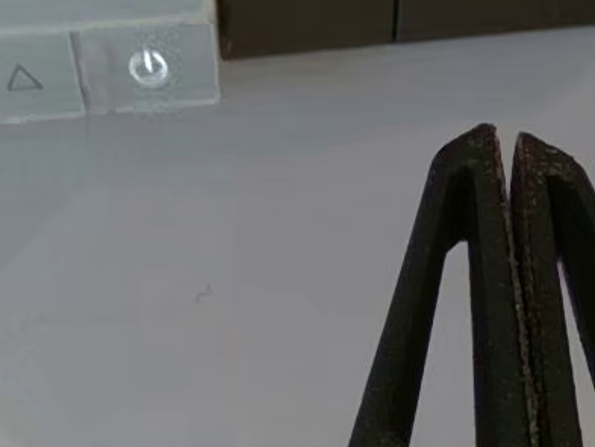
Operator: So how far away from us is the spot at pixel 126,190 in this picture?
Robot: Roughly 7.3 in.
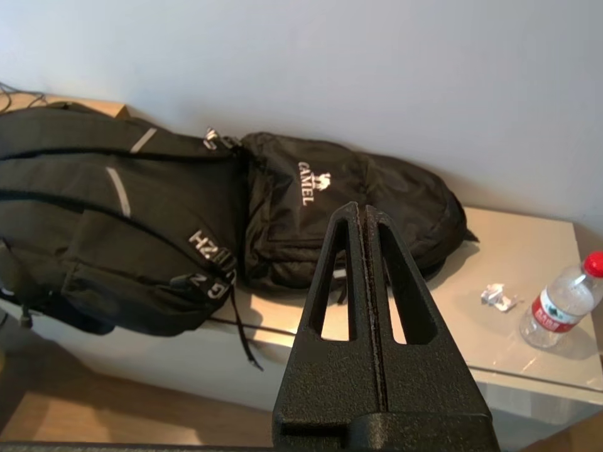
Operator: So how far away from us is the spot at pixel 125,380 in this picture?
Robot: Roughly 46.1 in.
